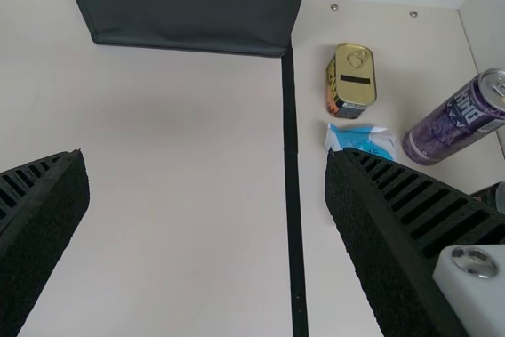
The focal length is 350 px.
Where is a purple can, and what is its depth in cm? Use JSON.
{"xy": [483, 105], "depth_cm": 35.4}
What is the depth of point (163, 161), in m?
0.46
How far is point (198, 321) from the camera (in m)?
0.38
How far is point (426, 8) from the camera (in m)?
0.61
